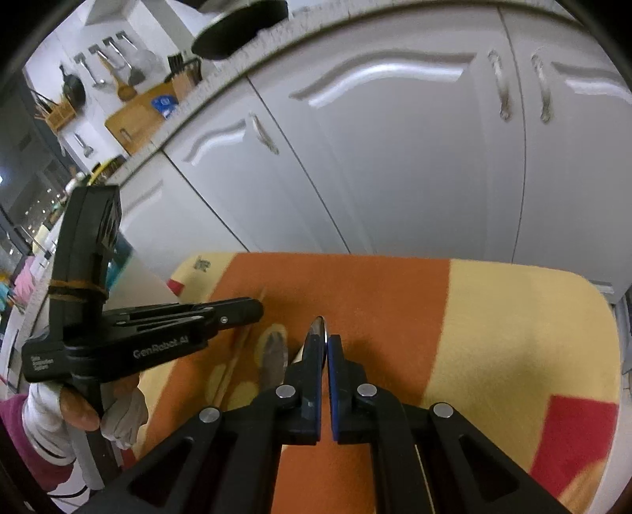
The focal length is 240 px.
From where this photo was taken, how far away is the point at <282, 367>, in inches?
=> 7 inches
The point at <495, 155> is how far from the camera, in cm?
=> 28 centimeters
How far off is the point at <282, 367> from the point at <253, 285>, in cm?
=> 11 centimeters
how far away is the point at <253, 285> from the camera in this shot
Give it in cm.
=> 26 centimeters
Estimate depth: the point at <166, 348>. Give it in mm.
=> 96 millimeters
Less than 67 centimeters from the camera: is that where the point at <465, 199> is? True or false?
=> True
